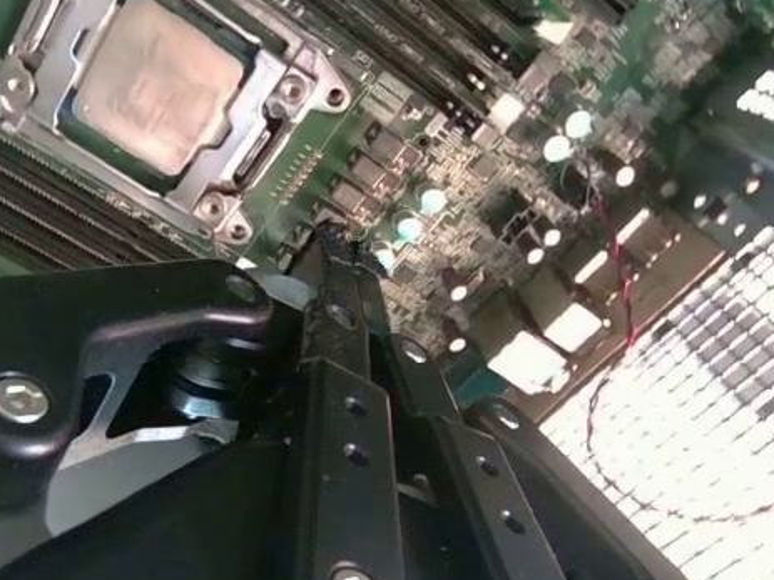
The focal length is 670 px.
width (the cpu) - 0.044 m
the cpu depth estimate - 0.196 m
